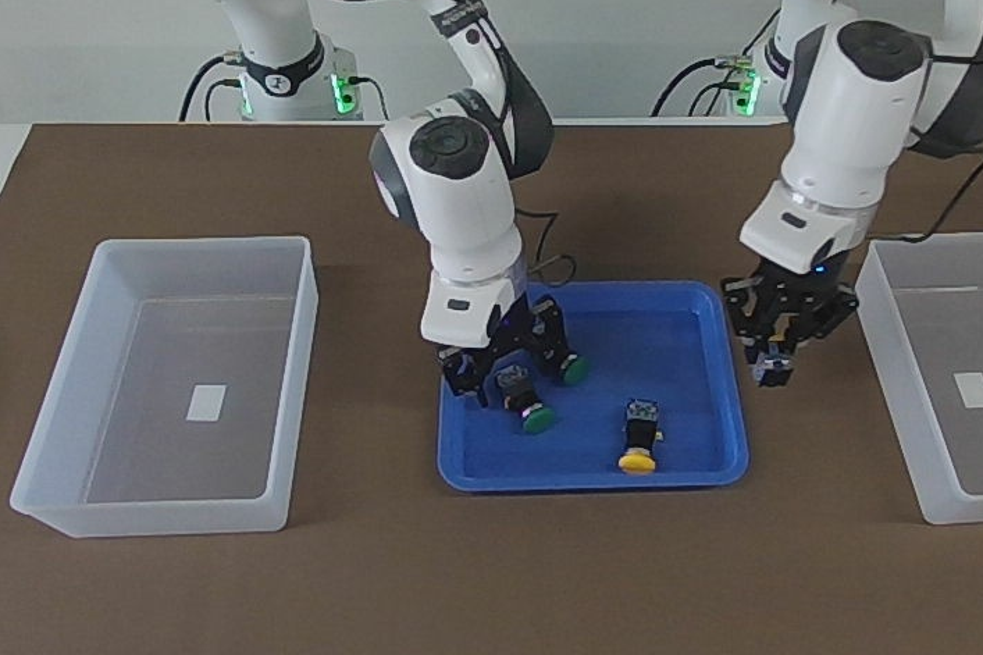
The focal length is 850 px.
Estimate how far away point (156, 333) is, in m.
1.022
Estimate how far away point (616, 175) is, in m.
1.190
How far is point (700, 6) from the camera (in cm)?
184.5
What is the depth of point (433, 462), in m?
0.921
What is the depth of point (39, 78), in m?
1.910
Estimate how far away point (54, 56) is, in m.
1.858
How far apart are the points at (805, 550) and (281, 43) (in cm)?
96.7
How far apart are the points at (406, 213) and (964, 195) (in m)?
0.806
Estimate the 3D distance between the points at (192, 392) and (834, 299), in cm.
77.9
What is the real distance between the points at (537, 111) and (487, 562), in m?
0.455
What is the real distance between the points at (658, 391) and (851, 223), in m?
0.376
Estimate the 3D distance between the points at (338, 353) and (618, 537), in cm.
39.1
